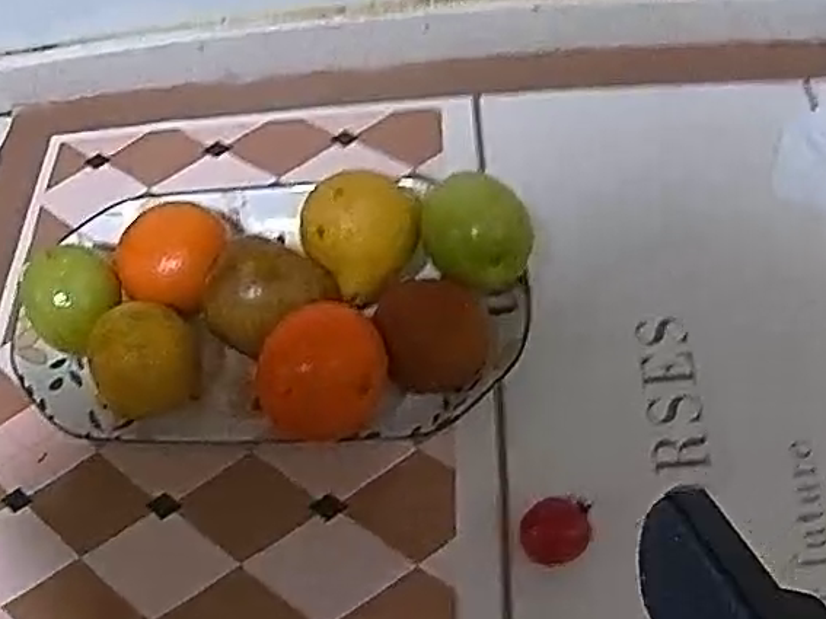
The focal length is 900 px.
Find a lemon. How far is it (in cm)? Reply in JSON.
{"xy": [362, 223], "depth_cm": 43.9}
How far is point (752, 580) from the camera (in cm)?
8.6
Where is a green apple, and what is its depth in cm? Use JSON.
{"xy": [474, 223], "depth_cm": 42.0}
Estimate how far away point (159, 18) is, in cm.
58.8
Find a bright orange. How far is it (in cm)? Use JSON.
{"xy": [166, 255], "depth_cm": 46.1}
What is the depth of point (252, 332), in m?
0.422
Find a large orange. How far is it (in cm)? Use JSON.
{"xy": [321, 375], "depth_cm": 38.1}
